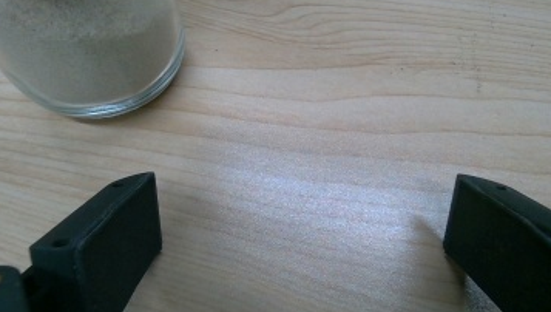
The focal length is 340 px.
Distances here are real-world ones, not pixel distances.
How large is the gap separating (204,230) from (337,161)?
0.204 feet

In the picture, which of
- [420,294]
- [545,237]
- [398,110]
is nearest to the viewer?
[545,237]

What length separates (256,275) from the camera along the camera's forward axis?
0.405ft

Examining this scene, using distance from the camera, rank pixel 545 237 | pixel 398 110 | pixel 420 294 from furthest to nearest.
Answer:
pixel 398 110 → pixel 420 294 → pixel 545 237

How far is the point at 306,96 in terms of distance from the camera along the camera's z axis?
161mm

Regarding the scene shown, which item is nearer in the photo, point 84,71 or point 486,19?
point 84,71

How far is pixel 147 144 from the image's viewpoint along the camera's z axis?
14.9 centimetres

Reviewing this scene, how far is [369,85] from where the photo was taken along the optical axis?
0.536ft

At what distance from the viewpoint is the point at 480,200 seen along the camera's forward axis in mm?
84

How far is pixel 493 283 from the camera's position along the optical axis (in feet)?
0.27

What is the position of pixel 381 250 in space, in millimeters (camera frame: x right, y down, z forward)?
(41, 36, 127)

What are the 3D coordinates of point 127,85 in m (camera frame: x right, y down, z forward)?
(-0.062, -0.029, 0.139)

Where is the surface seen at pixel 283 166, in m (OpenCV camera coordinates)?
(0.003, 0.004, 0.144)

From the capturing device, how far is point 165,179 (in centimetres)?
14.1

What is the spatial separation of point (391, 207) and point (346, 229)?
0.02m

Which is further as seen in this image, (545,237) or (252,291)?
(252,291)

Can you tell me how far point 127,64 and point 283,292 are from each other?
0.11 metres

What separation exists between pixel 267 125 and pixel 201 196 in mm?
44

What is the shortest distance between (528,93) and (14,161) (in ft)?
0.78

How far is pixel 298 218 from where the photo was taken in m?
0.13

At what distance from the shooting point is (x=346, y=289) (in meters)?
0.12

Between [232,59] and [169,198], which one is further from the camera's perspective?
[232,59]

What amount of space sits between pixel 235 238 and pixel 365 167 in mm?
62
